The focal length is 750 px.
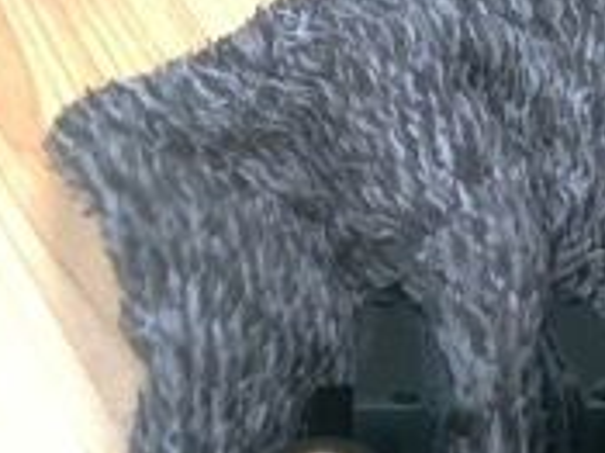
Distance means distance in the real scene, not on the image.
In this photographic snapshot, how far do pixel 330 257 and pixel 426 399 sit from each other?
0.033 meters

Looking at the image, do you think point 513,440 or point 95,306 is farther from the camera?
point 95,306

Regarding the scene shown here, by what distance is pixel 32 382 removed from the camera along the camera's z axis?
4.84 inches

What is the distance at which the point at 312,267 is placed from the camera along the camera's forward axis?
0.101 metres

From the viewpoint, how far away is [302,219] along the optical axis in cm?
10.7

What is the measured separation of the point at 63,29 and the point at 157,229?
0.075m

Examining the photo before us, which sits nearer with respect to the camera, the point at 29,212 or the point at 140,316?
the point at 140,316

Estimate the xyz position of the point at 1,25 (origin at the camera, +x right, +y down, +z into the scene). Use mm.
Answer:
(-59, -40, 163)

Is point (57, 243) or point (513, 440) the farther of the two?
point (57, 243)

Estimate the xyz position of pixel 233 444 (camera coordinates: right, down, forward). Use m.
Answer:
(-0.008, 0.026, 0.091)

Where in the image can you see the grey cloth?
(506, 167)

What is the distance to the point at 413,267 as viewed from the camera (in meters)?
0.094

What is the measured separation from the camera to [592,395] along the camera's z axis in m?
0.071

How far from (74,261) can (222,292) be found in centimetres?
4.5

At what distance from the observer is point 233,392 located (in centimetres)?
9.3

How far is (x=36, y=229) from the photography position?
0.137 metres

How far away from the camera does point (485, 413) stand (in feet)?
0.267
